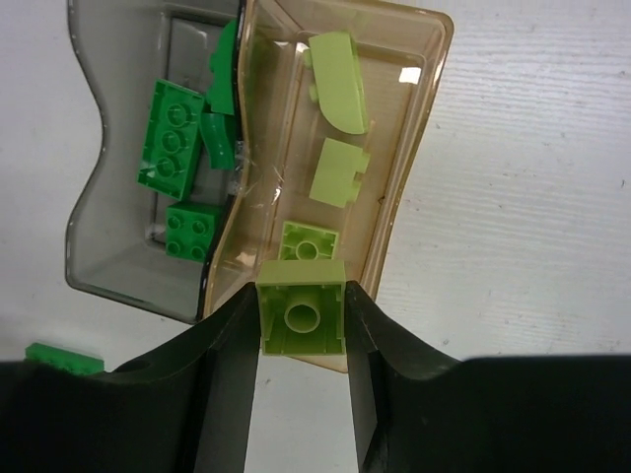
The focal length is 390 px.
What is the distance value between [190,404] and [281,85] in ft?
0.63

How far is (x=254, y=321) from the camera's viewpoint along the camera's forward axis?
126 millimetres

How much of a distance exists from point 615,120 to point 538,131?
0.04m

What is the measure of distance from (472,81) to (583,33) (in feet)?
0.17

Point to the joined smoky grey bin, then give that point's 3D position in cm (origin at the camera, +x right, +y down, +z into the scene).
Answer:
[99, 226], at (-12.2, -0.7, 21.6)

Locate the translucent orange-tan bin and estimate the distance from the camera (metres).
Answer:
(406, 166), 0.218 metres

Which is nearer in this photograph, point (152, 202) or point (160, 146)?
point (160, 146)

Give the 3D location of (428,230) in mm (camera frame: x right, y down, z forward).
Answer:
(65, -5, 227)

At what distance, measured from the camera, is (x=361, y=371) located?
92 millimetres

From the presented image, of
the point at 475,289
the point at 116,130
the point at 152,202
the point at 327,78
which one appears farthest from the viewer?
the point at 152,202

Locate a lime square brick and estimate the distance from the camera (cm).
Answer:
(303, 318), 14.4 cm

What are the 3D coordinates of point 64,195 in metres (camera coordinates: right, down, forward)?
(-0.176, -0.030, 0.268)

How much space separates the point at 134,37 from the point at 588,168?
0.25m

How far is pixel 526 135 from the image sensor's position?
203 mm

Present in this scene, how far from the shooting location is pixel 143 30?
21.4cm

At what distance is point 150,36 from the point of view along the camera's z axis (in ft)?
0.72

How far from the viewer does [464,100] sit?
0.20m

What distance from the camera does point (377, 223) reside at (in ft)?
0.76

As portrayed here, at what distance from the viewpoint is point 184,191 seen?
0.23 m
